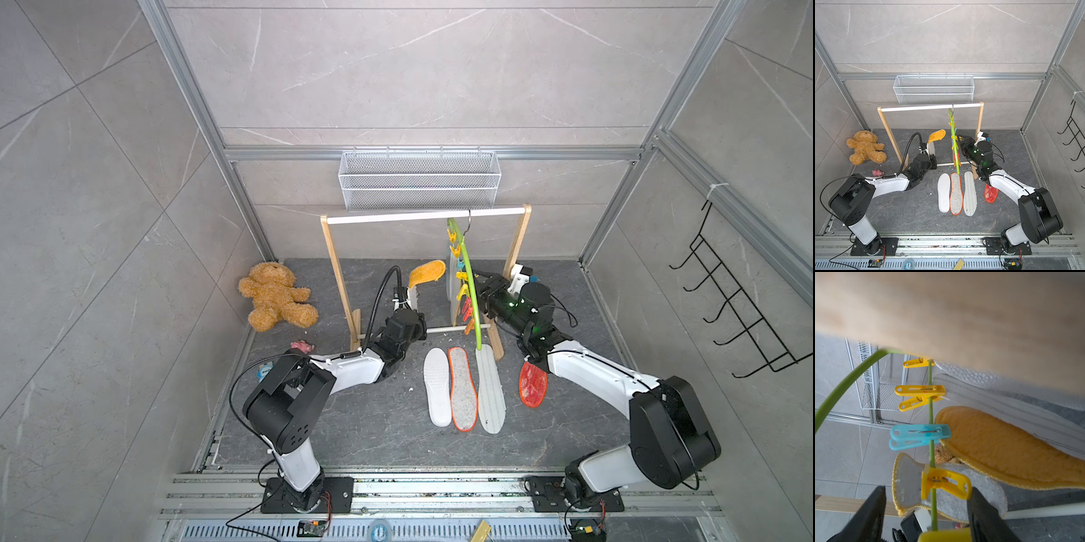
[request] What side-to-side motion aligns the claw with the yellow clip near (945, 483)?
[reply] 0.5 inches right.
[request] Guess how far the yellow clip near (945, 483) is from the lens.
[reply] Roughly 4.5 inches.
